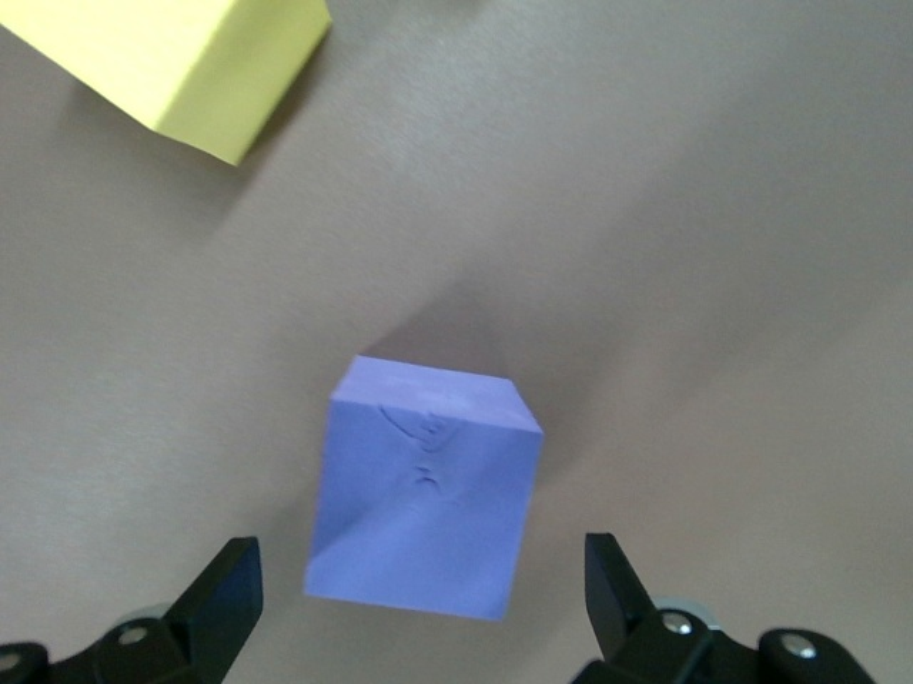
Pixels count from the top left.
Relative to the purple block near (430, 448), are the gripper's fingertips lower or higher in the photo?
Lower
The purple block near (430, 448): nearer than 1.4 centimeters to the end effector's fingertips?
No
